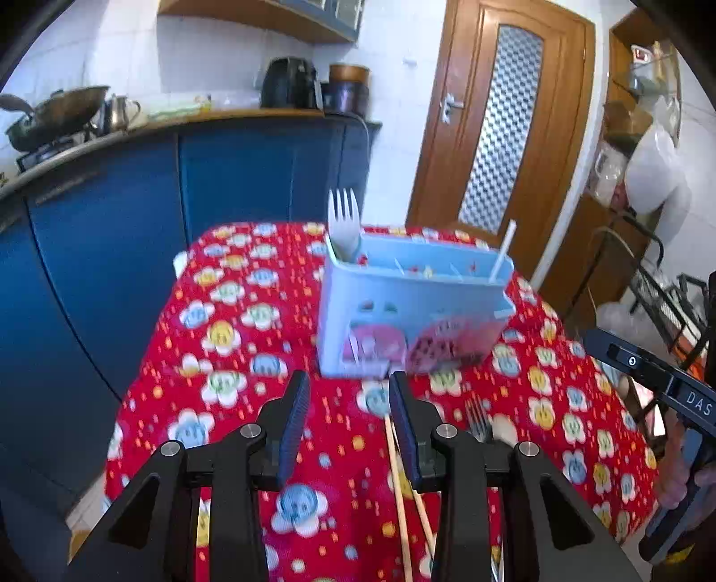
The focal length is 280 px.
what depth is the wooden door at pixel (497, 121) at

That's 107.1 centimeters.

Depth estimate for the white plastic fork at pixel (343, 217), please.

That's 21.4 centimeters.

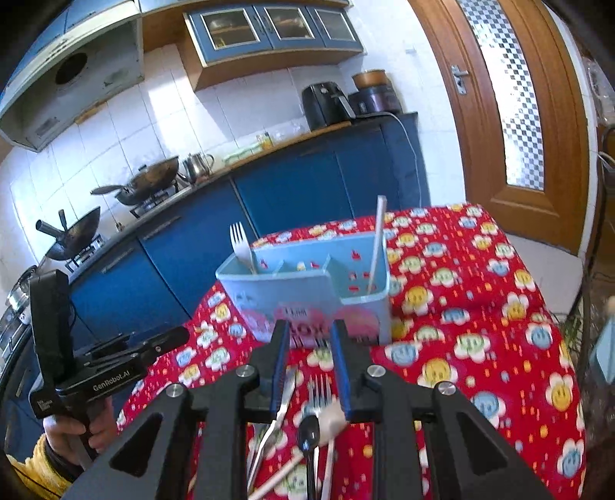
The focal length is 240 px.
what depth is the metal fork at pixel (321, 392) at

That's 21.6 centimeters.

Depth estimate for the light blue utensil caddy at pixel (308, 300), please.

That's 22.8 centimeters.

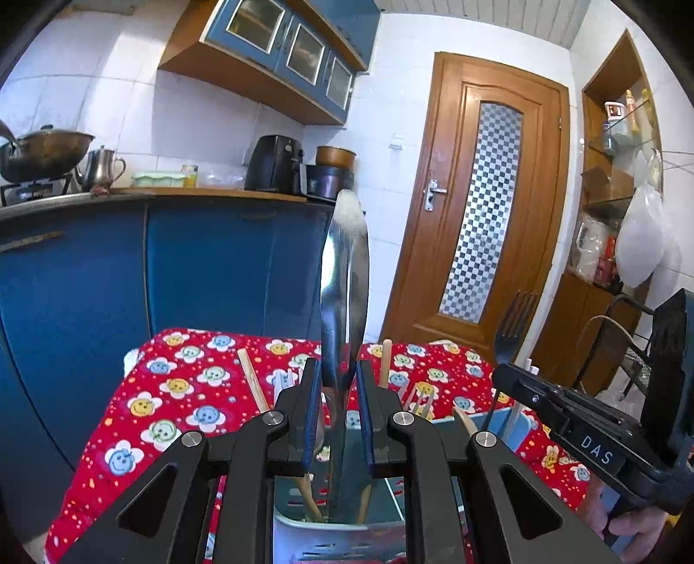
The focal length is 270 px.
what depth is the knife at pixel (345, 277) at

That's 11.9 centimeters.

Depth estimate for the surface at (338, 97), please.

That's 123.1 centimeters.

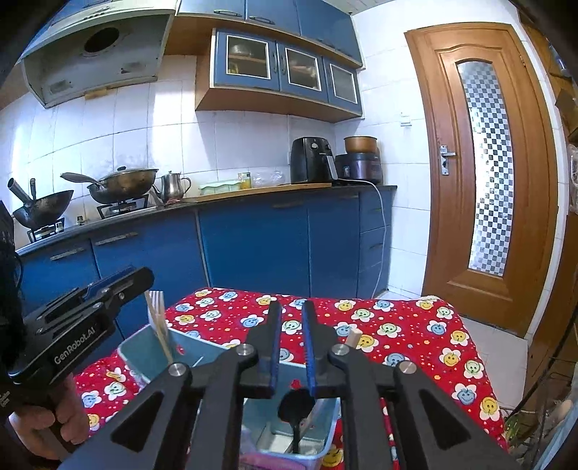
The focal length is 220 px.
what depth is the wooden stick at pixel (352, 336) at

That's 12.9 centimeters.

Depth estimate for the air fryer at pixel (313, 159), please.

That's 115.0 centimeters.

